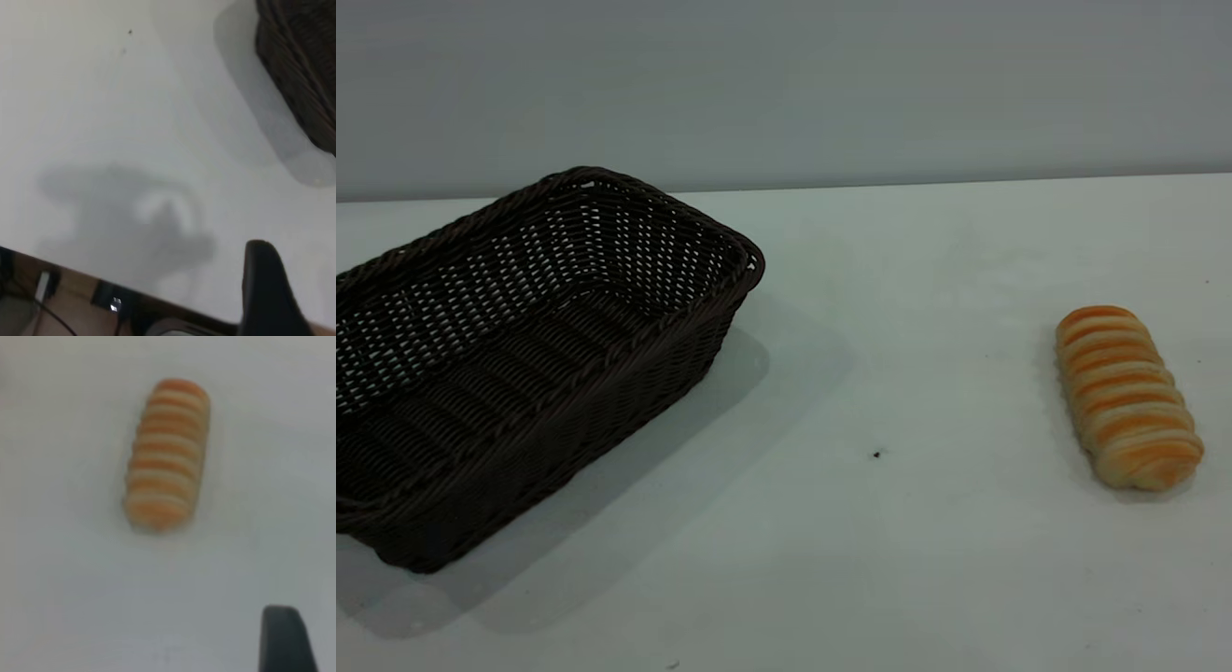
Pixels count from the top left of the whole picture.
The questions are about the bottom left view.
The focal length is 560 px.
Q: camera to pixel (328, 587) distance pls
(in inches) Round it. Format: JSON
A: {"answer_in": 18}
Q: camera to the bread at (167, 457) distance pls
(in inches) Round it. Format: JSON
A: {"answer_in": 19}
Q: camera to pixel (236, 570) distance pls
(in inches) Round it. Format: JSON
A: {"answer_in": 19}
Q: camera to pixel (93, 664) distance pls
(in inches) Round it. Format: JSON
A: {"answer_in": 17}
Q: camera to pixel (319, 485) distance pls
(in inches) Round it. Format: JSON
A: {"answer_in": 20}
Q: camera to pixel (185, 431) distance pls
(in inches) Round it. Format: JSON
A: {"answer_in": 19}
